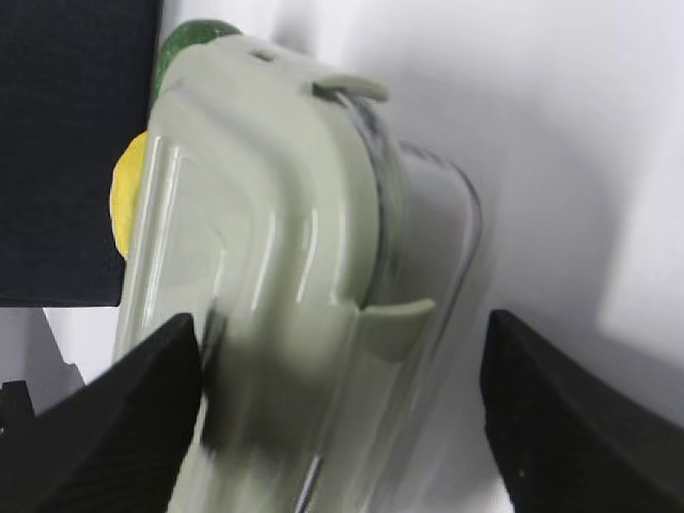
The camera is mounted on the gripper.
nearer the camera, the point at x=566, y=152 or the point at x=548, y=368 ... the point at x=548, y=368
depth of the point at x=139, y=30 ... 312 mm
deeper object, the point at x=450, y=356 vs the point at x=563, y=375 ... the point at x=450, y=356
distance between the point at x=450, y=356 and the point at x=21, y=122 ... 273 mm
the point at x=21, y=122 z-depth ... 292 mm
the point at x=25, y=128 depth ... 294 mm
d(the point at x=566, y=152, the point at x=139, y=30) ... 279 mm
